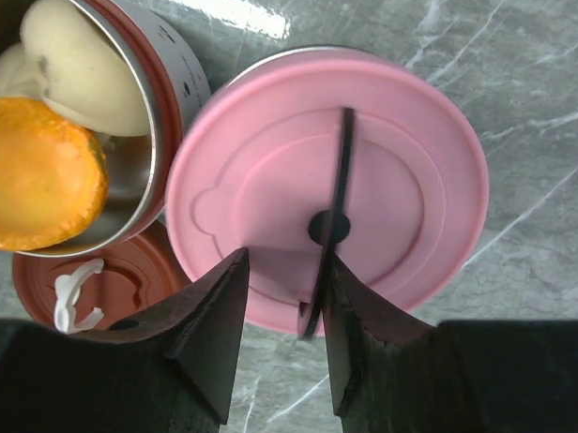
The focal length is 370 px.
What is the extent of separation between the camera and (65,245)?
16.5 centimetres

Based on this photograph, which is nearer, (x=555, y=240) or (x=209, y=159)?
(x=209, y=159)

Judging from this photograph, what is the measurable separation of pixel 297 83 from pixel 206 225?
6.1 cm

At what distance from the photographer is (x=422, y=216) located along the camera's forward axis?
140 mm

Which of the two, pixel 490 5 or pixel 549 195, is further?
pixel 549 195

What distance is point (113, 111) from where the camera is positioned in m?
0.137

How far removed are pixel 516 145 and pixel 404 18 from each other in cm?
9.5

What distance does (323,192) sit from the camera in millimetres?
134

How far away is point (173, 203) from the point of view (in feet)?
0.426

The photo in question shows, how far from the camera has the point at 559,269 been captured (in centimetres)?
23.2

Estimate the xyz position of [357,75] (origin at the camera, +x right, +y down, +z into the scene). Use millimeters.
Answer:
(21, -42, 110)

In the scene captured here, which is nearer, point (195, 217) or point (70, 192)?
point (195, 217)

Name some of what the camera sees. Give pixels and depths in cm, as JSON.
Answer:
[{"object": "thin black handle", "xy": [342, 169], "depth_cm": 12.3}, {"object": "pink lid", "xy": [392, 168], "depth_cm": 13.0}, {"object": "red-brown lid", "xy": [130, 271], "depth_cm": 23.8}, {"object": "open tin", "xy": [172, 78], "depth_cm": 14.7}, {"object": "beige dumpling", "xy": [78, 67], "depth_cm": 12.6}]

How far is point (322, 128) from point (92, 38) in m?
0.084

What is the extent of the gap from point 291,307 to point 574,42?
7.73 inches

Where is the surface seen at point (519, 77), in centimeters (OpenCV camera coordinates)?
(12.3, -7.5, 19.2)

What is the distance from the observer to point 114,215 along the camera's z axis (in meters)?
0.169

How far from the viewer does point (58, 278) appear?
23.6 centimetres
